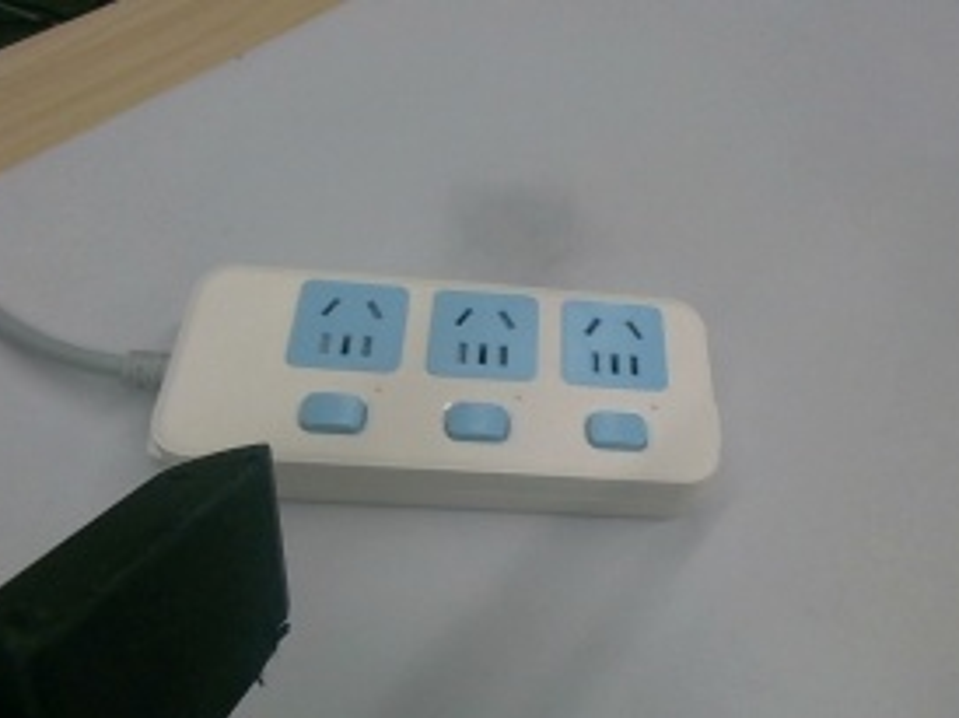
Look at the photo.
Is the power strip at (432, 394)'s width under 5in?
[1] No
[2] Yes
2
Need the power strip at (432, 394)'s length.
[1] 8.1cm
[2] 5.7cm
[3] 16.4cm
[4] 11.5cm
3
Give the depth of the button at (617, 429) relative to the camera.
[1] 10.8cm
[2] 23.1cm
2
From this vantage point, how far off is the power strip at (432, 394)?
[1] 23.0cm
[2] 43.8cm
1
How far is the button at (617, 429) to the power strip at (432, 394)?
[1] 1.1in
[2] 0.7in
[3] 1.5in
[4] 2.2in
4
